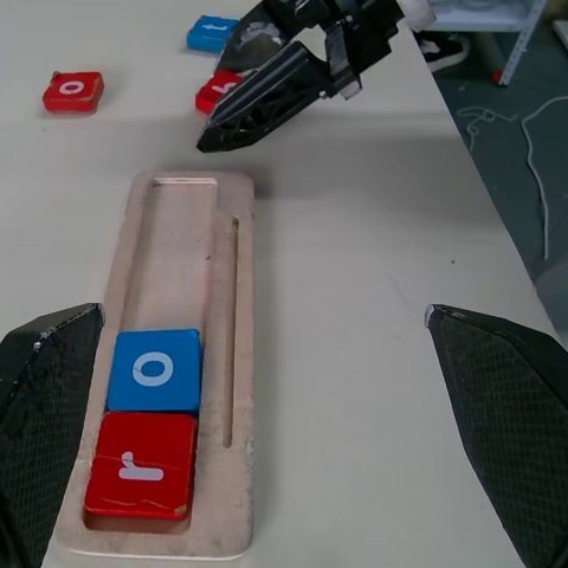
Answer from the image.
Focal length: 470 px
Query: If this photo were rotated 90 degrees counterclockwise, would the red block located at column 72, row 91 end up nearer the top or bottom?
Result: bottom
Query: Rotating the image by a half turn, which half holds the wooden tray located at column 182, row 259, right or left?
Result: right
